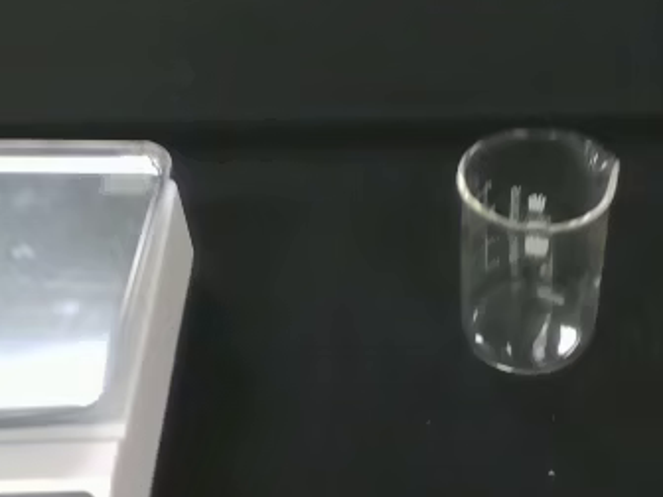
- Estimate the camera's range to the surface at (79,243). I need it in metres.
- Estimated at 0.532 m.
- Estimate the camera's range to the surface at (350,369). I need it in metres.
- Estimated at 0.557 m.
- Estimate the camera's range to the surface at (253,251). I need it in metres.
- Estimated at 0.616 m.
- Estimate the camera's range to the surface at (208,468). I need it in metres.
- Estimated at 0.522 m.
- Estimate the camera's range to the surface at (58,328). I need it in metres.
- Estimated at 0.498 m.
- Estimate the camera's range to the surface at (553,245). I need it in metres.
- Estimated at 0.490 m.
